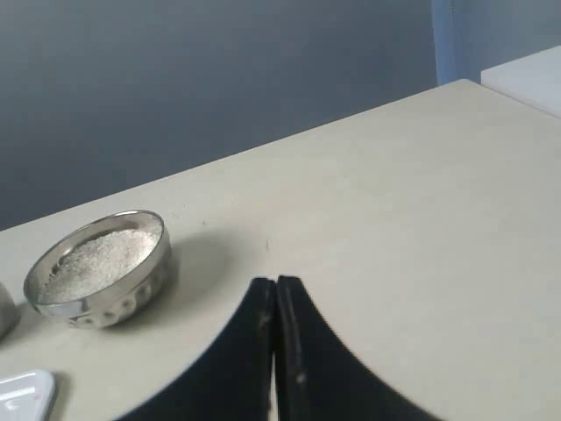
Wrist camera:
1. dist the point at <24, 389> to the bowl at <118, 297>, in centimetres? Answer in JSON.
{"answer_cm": 11.9}
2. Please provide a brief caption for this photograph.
Metal bowl on a pale tabletop
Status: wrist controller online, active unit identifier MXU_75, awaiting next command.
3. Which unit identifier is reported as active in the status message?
MXU_75
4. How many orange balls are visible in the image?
There are no orange balls visible.
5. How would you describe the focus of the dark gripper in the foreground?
Blurred and out of focus
